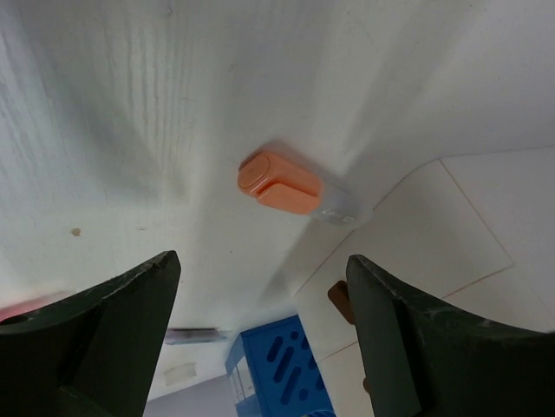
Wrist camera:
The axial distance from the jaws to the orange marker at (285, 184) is 31 mm.
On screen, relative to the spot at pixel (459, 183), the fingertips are lower.
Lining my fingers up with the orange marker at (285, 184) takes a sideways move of 12 mm to the right.
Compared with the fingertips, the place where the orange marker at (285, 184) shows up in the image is higher.
